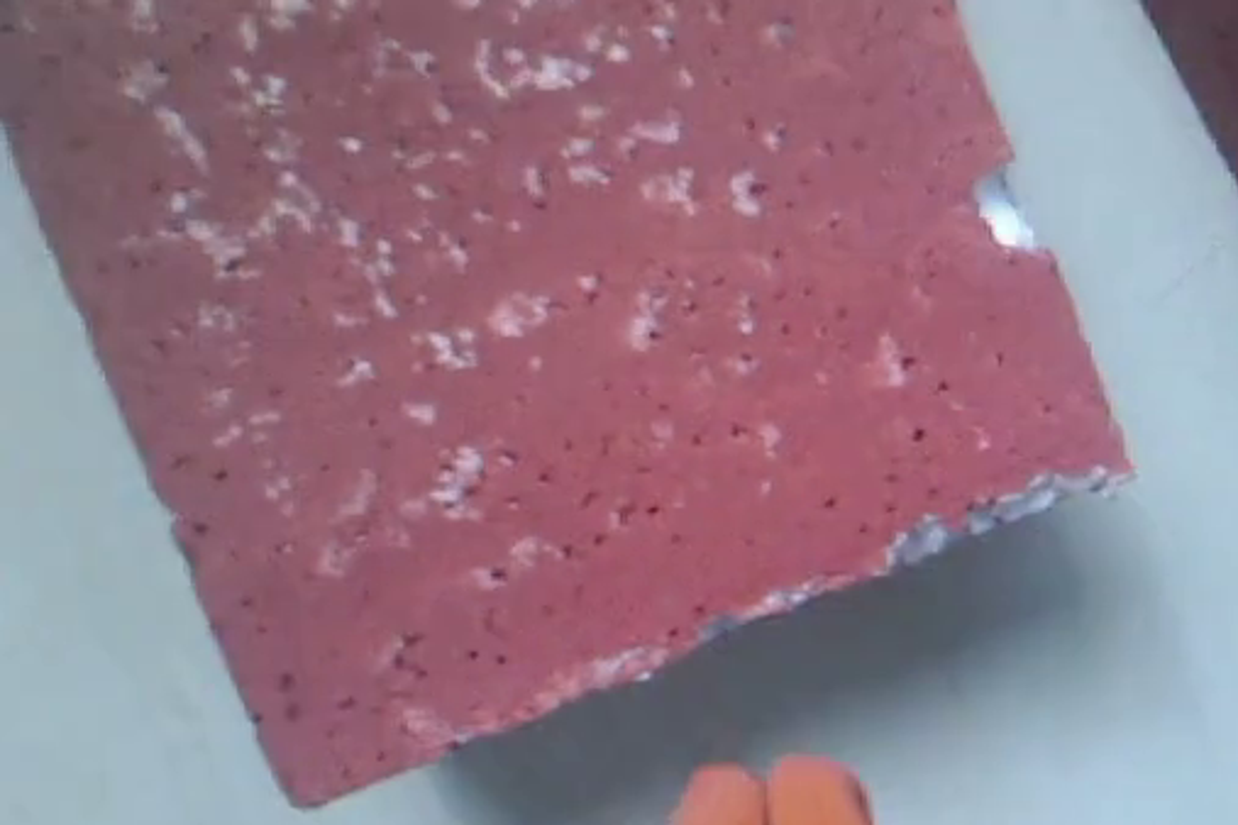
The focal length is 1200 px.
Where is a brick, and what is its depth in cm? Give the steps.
Position in the image: (565, 342)
Endpoints: (128, 416), (978, 74)
Size in pixels = √((978 − 128)² + (416 − 74)²) = 916 px
Actual size ≈ 11.4 cm
Distance from the camera = focal length × actual size ÷ size in pixels = 1200 × 11.4 ÷ 916 = 14.9 cm
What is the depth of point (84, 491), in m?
0.200
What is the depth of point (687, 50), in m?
0.152
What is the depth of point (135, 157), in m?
0.153
